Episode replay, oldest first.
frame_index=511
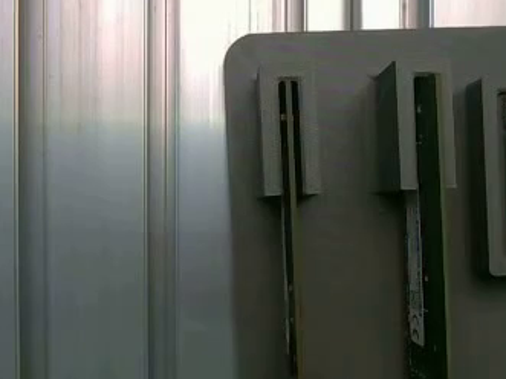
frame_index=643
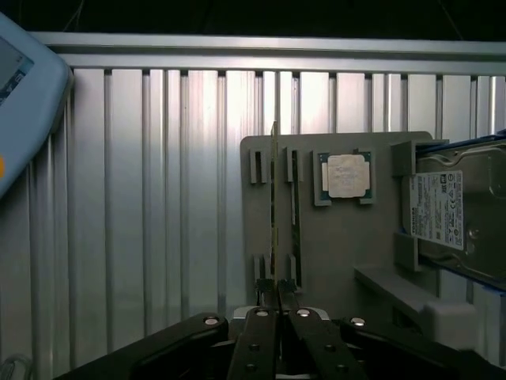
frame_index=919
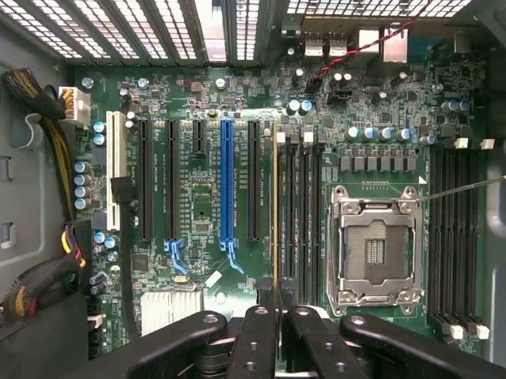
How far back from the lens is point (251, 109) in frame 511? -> Estimated at 18.2 cm.
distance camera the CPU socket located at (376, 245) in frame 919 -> 24.3 cm or so.
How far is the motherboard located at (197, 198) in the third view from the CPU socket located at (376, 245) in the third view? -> Looks like 14.4 cm.
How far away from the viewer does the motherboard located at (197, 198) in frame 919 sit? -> About 23.9 cm.
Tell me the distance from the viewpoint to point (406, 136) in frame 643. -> Estimated at 33.3 cm.
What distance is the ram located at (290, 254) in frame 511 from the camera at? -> That's 16.7 cm.
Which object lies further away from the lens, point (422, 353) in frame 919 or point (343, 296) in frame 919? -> It would be point (343, 296) in frame 919.
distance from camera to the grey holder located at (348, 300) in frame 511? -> The depth is 18.0 cm.
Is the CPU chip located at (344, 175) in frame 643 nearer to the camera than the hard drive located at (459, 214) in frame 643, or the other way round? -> The hard drive.
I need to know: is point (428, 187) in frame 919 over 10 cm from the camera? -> Yes
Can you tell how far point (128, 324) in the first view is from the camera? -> 18.5 cm or so.
